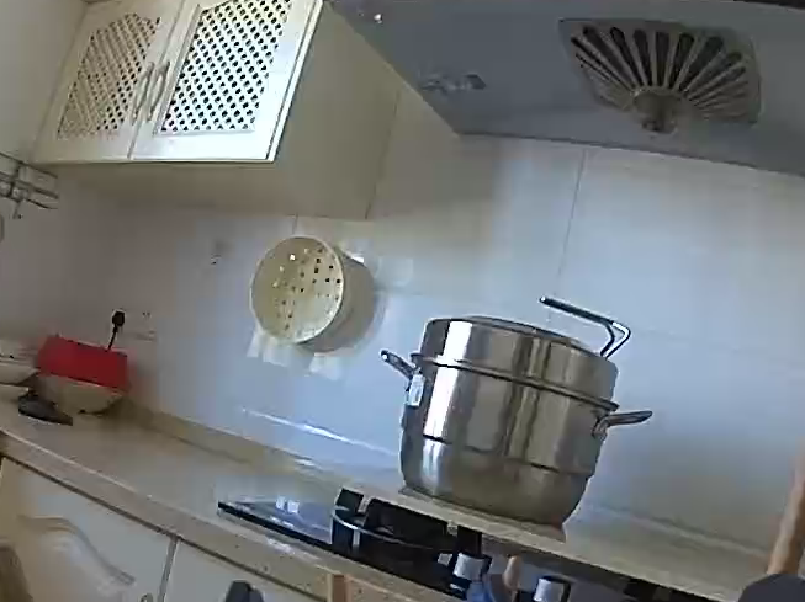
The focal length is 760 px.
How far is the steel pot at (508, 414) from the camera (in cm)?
103.1
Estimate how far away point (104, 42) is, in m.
1.577
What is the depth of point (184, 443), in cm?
161.5
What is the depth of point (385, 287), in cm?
150.4
